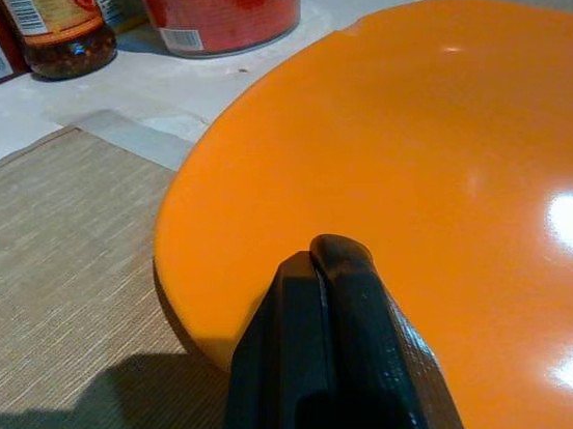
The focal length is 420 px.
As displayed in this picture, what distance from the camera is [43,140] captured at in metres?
0.22

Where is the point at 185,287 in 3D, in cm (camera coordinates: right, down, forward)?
(-2.9, 2.1, 12.2)

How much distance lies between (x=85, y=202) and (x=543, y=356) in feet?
0.54

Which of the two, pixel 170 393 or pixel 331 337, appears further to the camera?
pixel 170 393

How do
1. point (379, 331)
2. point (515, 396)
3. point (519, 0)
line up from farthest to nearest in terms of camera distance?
point (519, 0) > point (515, 396) > point (379, 331)

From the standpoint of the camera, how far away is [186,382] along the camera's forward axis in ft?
0.36

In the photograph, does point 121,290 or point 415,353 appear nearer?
point 415,353

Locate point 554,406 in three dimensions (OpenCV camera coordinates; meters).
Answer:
(0.057, 0.041, 0.089)

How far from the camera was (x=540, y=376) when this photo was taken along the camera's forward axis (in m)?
0.09

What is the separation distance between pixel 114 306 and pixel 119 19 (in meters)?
0.29

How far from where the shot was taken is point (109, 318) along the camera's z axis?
0.411 feet

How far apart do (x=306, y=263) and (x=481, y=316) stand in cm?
5.1

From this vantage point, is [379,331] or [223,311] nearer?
[379,331]

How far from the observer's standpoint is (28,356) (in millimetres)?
120

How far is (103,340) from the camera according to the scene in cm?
12.0

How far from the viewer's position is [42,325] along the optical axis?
12.7cm

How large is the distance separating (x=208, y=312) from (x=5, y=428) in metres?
0.06

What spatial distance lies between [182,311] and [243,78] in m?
0.17

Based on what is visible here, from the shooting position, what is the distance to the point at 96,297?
0.433 ft

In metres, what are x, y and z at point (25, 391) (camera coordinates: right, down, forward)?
(-0.071, 0.048, 0.112)

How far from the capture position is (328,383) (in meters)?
0.06

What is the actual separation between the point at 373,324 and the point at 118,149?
173mm

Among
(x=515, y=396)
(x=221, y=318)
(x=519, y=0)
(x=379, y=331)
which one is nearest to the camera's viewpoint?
(x=379, y=331)
